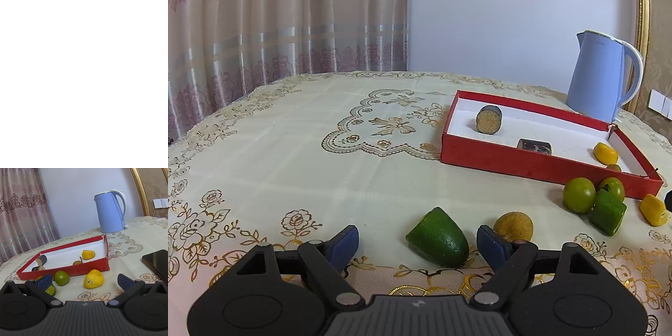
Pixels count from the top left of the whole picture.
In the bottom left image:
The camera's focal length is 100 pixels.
Width across the round green fruit seen at <62, 277>, please.
A: 5.9 cm
B: 9.8 cm
C: 3.6 cm
D: 16.3 cm

C

Which has the lower depth value, the shallow red box seen at <74, 270> or the pale blue electric kettle seen at <110, 212>?
A: the pale blue electric kettle
B: the shallow red box

B

